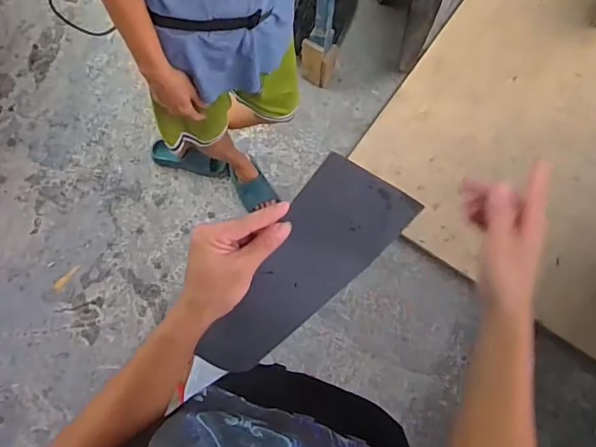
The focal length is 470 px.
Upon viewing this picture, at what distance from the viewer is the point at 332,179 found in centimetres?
44.1

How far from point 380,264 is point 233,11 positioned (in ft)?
3.308

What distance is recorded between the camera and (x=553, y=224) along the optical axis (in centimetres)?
157.4

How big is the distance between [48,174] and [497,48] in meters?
1.729

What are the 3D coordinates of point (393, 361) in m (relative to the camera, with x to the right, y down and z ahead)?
(0.302, 0.435, 1.489)

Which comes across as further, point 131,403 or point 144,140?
point 144,140

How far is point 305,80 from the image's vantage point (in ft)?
5.736

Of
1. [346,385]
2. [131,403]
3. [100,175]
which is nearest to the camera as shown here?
[131,403]

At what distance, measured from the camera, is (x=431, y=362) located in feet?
4.822

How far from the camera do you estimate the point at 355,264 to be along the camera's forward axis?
495 millimetres

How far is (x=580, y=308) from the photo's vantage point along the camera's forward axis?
1.543 meters

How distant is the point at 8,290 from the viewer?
153.1cm

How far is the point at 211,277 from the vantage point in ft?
1.431

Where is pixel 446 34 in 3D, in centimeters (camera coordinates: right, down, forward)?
(58.0, -74.3, 185.1)

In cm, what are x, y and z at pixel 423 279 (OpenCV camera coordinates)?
(41.0, 18.3, 154.8)

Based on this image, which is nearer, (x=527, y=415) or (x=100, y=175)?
(x=527, y=415)

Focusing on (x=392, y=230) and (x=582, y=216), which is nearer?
(x=392, y=230)

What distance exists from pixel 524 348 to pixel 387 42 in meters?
1.611

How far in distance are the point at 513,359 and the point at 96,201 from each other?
1478mm

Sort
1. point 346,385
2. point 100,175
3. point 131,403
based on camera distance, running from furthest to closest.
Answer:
point 100,175
point 346,385
point 131,403

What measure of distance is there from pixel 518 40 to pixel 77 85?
1697 millimetres

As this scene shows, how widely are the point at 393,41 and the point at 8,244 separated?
1.570 m

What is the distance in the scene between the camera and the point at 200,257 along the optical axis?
44.2 cm
